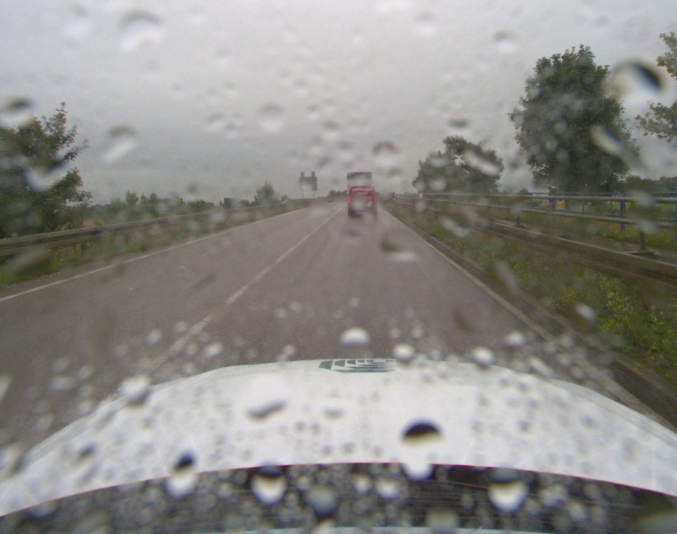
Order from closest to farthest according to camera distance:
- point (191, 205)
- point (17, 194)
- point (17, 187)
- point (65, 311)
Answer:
point (65, 311) → point (17, 194) → point (17, 187) → point (191, 205)

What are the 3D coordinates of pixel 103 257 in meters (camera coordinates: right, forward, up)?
(-5.64, 11.23, 0.26)

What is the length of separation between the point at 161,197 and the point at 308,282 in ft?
73.9

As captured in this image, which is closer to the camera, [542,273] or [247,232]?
[542,273]

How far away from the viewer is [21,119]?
45.0 feet

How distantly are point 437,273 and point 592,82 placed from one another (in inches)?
574

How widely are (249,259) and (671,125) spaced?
10.7 metres

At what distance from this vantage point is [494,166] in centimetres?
3528

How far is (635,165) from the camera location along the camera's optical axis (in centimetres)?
1894

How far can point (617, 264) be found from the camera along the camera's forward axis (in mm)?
5031

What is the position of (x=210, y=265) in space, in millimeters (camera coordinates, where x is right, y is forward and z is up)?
(-2676, 9765, 69)

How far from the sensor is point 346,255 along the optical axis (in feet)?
35.5

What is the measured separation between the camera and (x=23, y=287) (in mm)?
7787

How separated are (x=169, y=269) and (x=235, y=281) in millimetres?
2172

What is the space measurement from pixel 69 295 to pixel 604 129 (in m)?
19.6

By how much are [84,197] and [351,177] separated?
31.2 metres

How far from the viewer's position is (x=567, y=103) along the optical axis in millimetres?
17328

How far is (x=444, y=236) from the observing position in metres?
12.4

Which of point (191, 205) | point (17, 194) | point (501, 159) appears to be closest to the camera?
point (17, 194)

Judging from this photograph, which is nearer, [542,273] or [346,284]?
[542,273]

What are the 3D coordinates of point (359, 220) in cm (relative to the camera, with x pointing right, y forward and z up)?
(128, 2735, 278)

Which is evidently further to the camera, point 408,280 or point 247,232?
point 247,232

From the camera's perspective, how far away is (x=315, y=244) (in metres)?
13.2
